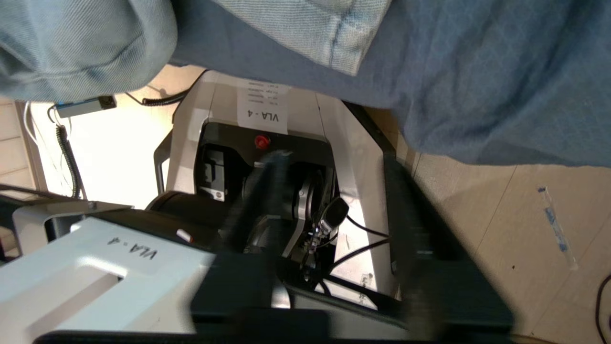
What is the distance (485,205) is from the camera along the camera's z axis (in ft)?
2.586

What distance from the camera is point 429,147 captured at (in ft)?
0.810

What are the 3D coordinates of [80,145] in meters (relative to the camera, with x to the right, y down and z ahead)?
(-0.990, -0.103, 1.300)

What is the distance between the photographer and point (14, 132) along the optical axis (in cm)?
130.1

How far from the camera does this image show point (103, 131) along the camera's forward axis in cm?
120.6

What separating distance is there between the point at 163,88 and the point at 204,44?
91.4 centimetres

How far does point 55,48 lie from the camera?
0.731 feet

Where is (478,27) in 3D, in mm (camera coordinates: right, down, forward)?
(88, -74, 158)

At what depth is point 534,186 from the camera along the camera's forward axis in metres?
0.726

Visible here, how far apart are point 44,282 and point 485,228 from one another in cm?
89.1

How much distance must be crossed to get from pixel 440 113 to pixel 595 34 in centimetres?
8.1

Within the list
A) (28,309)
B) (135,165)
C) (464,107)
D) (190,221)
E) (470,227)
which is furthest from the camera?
(135,165)

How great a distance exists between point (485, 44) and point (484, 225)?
776 millimetres

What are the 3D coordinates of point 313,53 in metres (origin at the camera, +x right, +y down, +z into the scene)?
(0.003, -0.072, 0.189)

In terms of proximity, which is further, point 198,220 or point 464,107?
point 198,220

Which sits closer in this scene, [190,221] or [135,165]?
[190,221]

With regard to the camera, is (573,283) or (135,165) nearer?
(573,283)

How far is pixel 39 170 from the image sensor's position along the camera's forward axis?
4.609 ft

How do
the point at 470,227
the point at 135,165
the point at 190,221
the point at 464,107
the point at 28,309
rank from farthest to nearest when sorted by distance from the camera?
the point at 135,165 > the point at 470,227 > the point at 190,221 > the point at 28,309 > the point at 464,107

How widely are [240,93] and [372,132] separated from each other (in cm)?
26.7

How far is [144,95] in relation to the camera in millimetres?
1057

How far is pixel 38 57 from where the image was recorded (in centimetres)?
22.9
